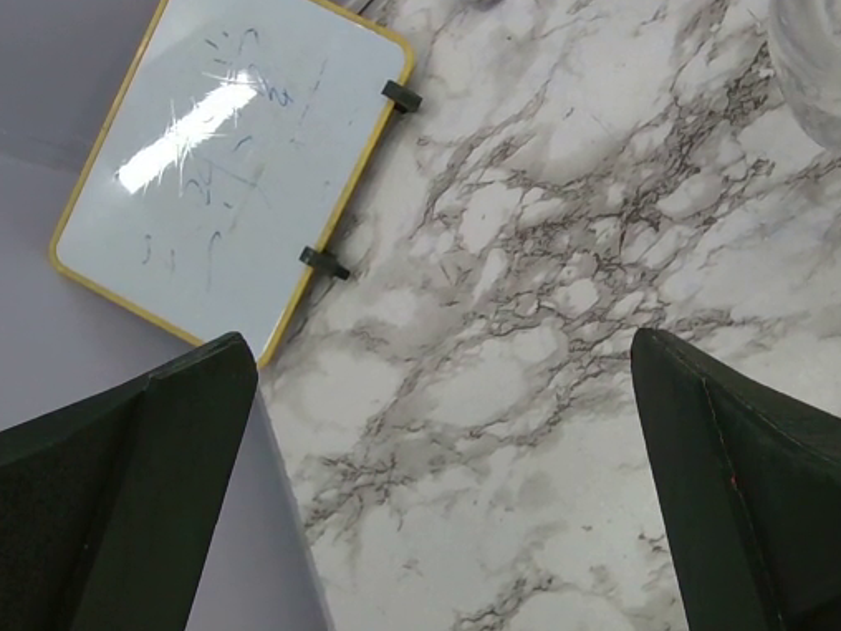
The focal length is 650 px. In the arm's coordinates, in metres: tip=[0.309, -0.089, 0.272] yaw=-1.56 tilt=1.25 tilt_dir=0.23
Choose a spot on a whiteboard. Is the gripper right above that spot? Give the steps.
Whiteboard: pixel (247, 116)
Going straight down, the gripper lands at: (723, 412)
Error right in the picture ≈ -0.320 m
Error up in the picture ≈ 0.246 m
Picture right, in the arm's axes = (cos(yaw), sin(yaw)) = (cos(-1.56), sin(-1.56)) = (0.011, -1.000)
Picture up, in the arm's axes = (-sin(yaw), cos(yaw)) = (1.000, 0.011)
Move = error right * picture right + error up * picture up = -0.320 * (0.011, -1.000) + 0.246 * (1.000, 0.011) = (0.242, 0.323) m
Target = tip + move = (0.309, -0.089) + (0.242, 0.323) = (0.551, 0.234) m
Length of the move = sqrt(0.242^2 + 0.323^2) = 0.404 m
Lined up (within 0.02 m)? 0.404 >= 0.02, so no
